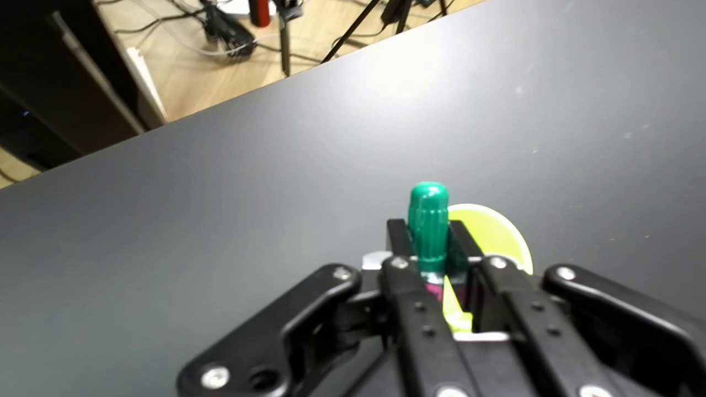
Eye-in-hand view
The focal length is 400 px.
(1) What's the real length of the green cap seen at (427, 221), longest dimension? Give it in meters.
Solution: 0.036
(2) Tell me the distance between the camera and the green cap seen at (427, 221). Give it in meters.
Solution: 0.160
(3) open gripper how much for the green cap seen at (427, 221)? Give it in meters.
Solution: 0.016
